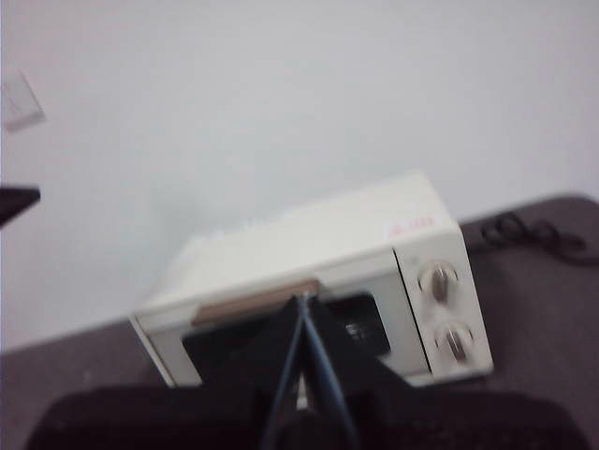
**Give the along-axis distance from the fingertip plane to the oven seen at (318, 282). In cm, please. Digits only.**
25.4

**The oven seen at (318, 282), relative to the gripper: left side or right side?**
right

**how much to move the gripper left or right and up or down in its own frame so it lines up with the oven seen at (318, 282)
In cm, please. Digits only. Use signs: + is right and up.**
(1.2, -13.4)

